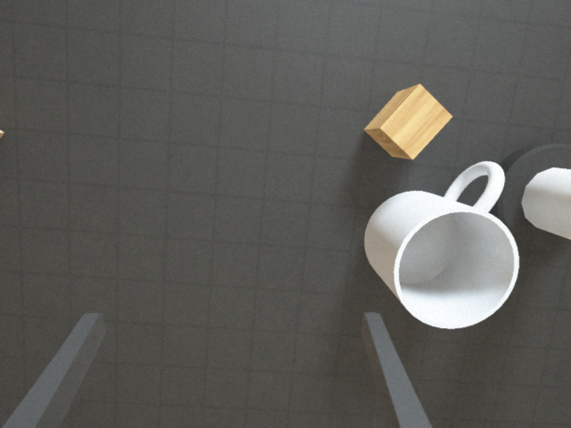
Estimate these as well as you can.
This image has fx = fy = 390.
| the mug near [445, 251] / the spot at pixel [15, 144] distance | 37 centimetres |
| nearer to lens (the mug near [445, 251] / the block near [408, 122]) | The block |
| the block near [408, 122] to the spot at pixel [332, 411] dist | 27 centimetres |
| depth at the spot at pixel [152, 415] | 36 centimetres |
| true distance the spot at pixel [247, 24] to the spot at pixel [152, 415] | 35 centimetres |
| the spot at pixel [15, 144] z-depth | 31 centimetres |
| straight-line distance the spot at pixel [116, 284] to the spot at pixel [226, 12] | 24 centimetres |
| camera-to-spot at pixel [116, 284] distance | 34 centimetres |
